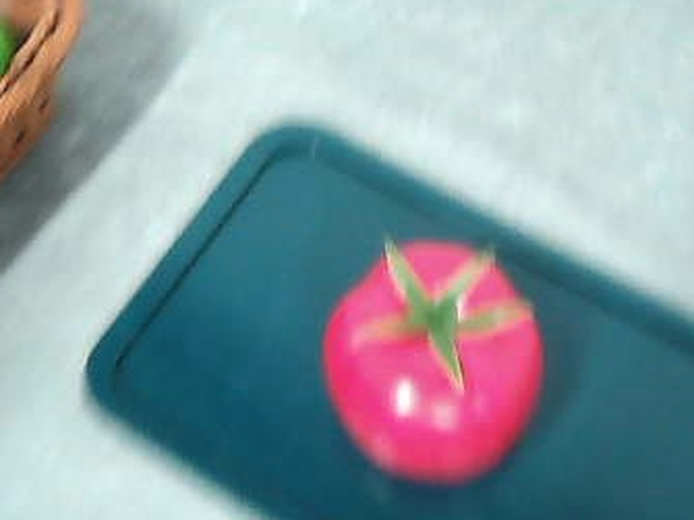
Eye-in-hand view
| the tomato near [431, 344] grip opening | 2.9 in |
